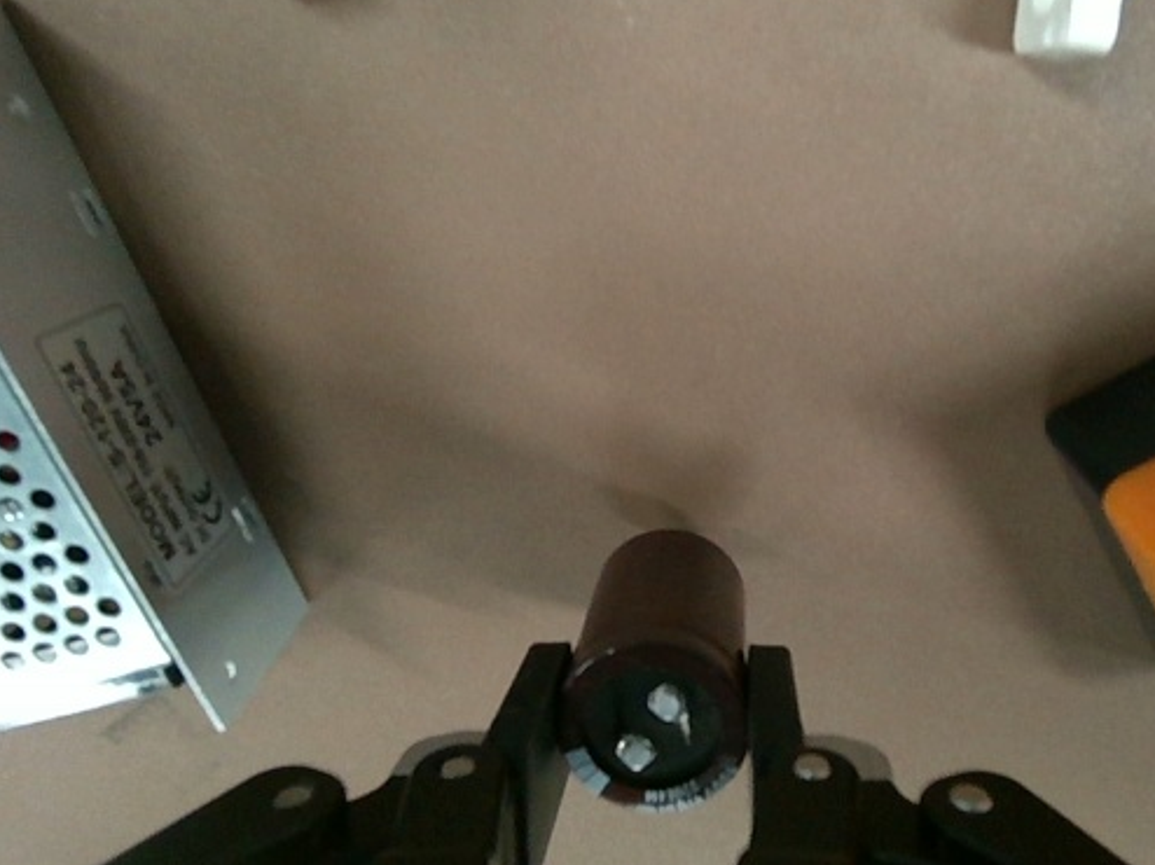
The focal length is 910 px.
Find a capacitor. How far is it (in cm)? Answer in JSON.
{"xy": [655, 693], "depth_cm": 13.7}
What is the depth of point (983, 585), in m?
0.20
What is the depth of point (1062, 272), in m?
0.17
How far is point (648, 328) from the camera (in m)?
0.17
